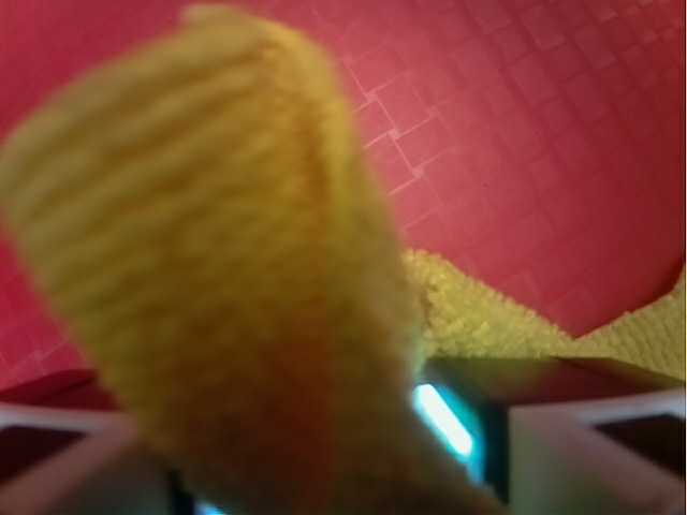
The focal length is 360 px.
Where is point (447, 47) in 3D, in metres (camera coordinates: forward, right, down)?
(0.071, 0.025, -0.045)

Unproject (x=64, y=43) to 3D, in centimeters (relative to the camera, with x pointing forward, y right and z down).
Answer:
(6.9, -5.6, -4.7)

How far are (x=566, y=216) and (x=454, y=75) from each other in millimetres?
38

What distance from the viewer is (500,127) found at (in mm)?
71

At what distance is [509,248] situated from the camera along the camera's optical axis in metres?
0.072

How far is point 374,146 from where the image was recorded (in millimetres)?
71

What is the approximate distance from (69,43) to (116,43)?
0.43 inches

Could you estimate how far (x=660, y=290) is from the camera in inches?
2.90

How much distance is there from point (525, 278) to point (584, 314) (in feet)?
0.054

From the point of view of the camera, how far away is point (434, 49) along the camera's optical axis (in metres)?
0.071

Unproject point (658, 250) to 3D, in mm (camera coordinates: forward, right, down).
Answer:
(73, 75, -3)

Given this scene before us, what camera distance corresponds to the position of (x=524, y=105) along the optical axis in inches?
2.80

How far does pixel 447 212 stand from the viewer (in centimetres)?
7.1

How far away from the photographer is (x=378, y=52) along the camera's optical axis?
0.231 feet

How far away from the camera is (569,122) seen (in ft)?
0.236

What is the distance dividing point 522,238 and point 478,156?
0.019m

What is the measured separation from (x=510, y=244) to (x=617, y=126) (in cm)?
3.8

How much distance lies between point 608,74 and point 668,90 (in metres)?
0.018
